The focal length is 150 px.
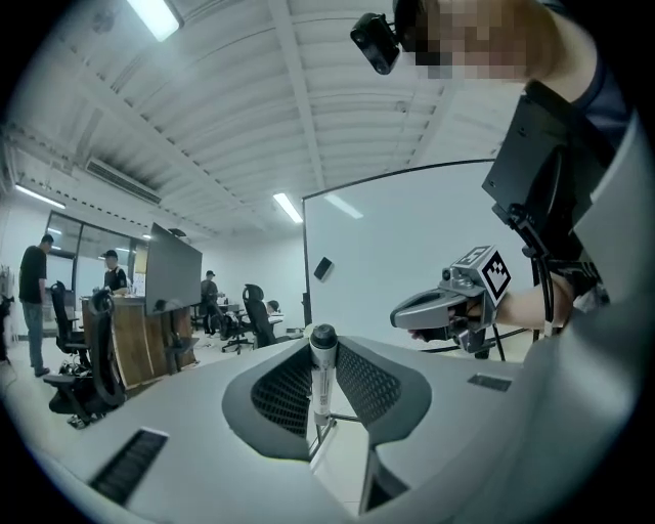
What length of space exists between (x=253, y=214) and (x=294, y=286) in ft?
6.537

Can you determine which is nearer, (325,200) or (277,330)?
(325,200)

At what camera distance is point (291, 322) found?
3.547 m

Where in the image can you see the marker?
[322, 381]

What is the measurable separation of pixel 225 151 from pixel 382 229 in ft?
7.301

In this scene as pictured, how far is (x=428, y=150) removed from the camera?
164.3 centimetres

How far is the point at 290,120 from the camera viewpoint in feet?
4.435

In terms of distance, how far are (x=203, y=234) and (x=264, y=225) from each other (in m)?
1.926

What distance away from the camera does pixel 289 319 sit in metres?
3.564

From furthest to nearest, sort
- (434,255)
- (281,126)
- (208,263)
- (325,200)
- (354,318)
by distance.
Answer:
(208,263) → (281,126) → (325,200) → (354,318) → (434,255)

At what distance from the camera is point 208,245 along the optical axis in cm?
403.7

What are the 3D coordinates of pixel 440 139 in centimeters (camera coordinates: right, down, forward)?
(160.6, -164.3, 151.3)

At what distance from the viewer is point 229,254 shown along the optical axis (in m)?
3.946

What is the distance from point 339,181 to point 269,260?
253.5 centimetres

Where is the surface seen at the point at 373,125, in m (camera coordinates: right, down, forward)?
(0.587, -1.611, 1.480)

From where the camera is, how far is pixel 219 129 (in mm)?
1243

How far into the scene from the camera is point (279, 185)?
258.4cm

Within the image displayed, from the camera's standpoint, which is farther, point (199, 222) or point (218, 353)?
point (199, 222)
